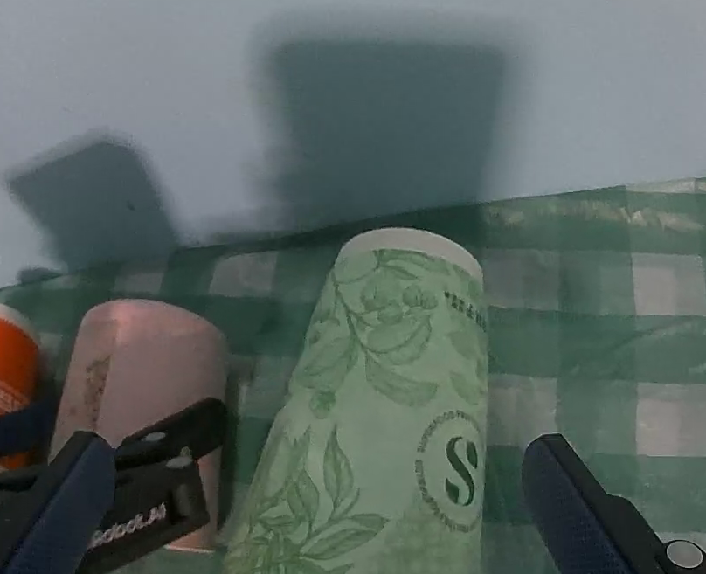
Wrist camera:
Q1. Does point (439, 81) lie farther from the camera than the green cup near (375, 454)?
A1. yes

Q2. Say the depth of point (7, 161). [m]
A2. 0.223m

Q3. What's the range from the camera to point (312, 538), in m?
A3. 0.126m

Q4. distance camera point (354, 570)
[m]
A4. 0.120m

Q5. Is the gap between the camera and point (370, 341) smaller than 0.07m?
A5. no

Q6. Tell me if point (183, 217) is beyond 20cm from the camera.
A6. yes

